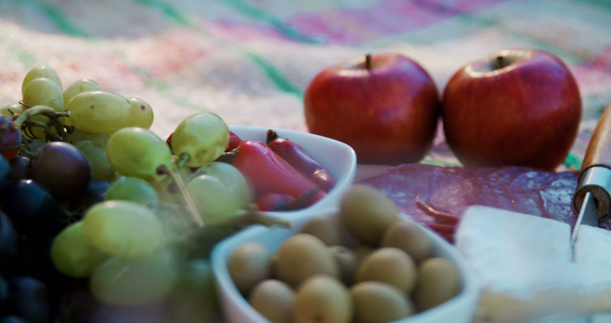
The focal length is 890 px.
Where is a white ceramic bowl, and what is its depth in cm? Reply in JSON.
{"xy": [320, 153], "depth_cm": 39.4}
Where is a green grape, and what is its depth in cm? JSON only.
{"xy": [134, 279], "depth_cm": 29.2}
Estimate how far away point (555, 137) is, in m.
0.491
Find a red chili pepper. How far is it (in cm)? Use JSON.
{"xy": [273, 173], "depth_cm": 36.3}
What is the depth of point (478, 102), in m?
0.491
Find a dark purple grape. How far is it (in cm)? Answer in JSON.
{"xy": [61, 170], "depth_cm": 31.5}
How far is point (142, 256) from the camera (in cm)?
29.3
